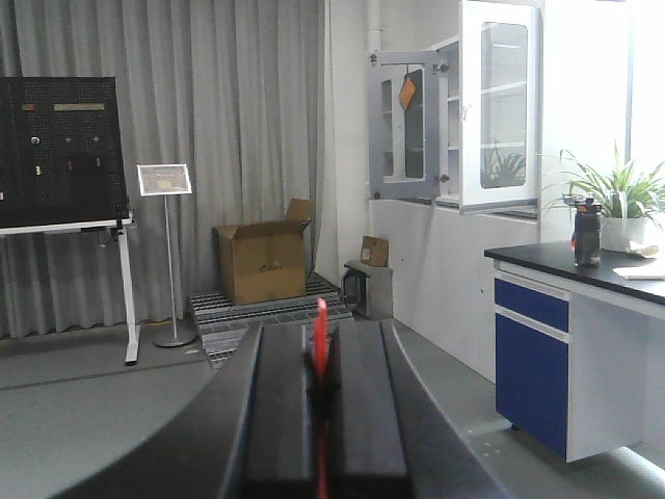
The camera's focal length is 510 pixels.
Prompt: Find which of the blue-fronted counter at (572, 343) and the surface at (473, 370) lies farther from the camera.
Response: surface at (473, 370)

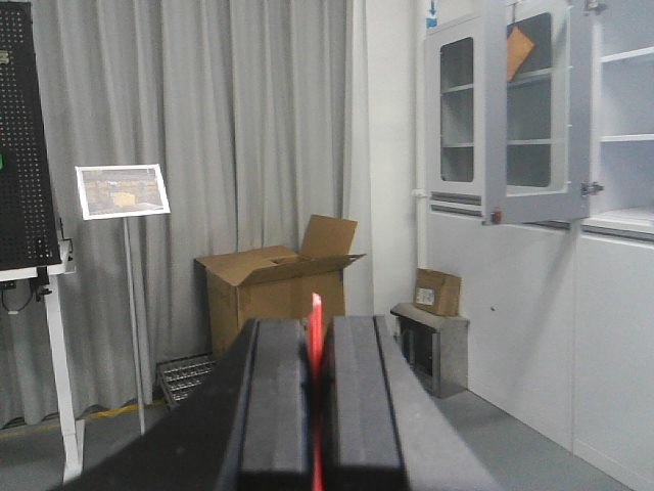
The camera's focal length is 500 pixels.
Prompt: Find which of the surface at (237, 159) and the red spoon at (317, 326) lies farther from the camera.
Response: surface at (237, 159)

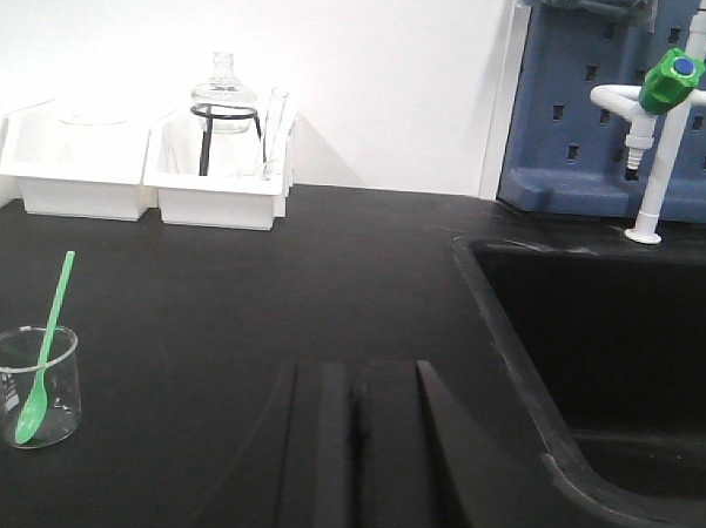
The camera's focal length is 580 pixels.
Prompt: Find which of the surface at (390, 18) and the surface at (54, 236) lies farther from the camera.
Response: surface at (390, 18)

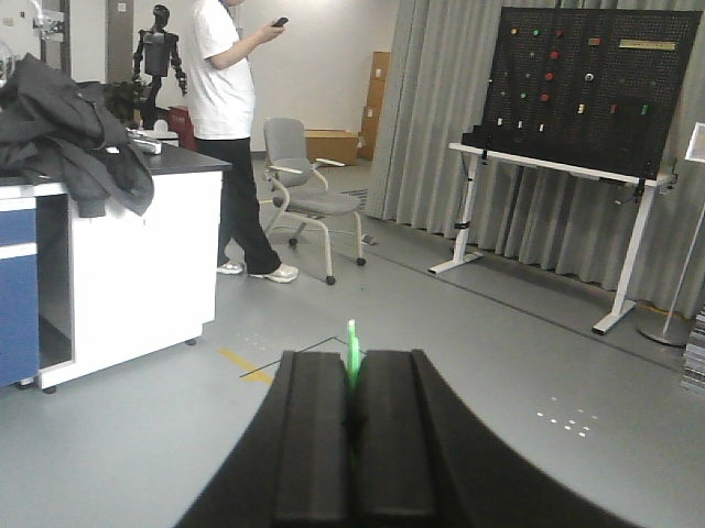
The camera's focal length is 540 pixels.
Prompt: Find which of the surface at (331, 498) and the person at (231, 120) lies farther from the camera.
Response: person at (231, 120)

